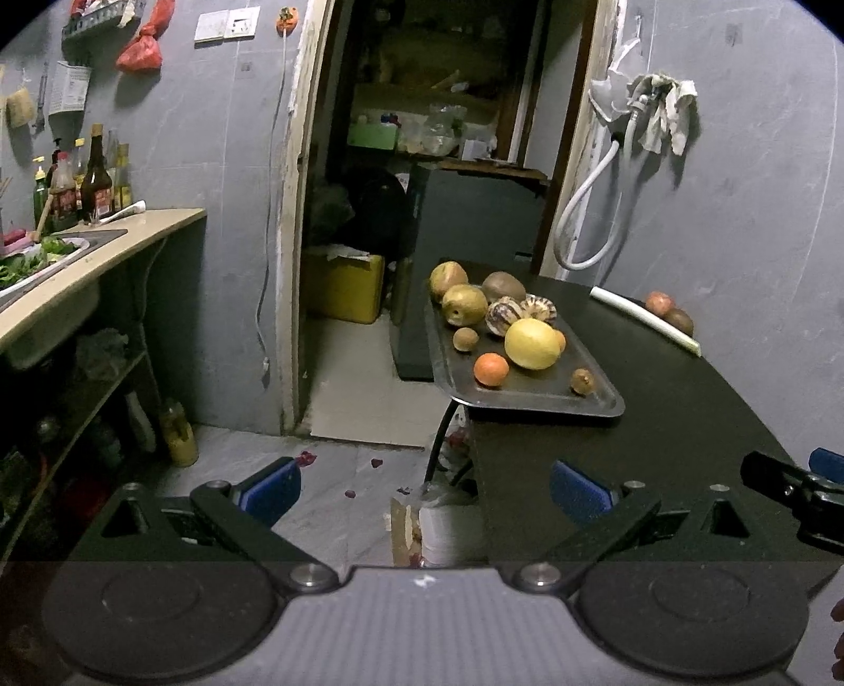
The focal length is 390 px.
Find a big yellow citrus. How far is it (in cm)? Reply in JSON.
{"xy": [531, 344], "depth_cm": 40.4}
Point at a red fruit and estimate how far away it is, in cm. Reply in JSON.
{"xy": [658, 303], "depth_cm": 66.8}
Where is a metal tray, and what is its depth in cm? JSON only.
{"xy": [606, 406], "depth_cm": 38.3}
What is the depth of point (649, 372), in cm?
48.5
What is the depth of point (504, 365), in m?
0.38
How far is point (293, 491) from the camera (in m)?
0.12
